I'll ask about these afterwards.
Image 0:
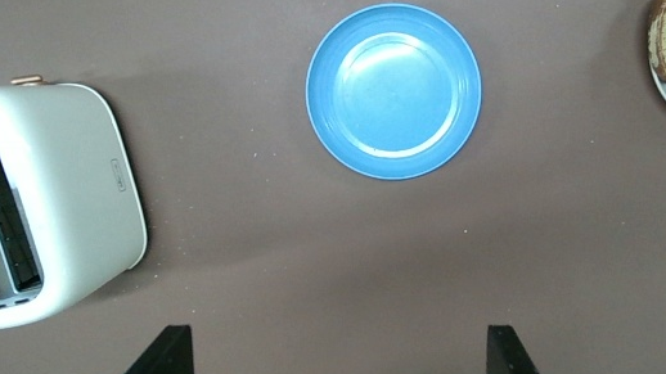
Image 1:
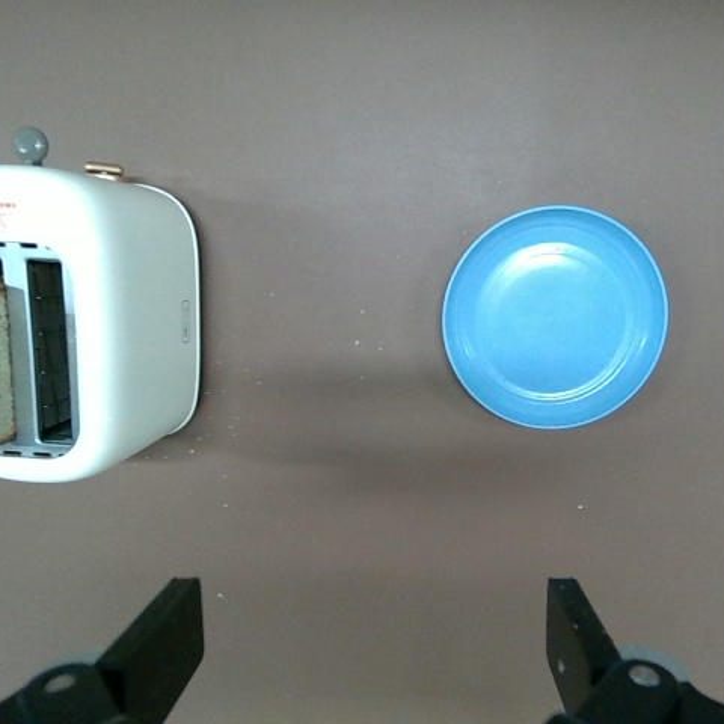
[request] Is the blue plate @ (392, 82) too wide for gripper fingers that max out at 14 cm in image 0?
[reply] yes
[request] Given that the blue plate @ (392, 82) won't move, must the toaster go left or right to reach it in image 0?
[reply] right
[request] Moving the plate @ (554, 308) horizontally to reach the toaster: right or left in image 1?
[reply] left
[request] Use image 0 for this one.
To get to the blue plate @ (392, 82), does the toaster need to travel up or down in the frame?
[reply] up
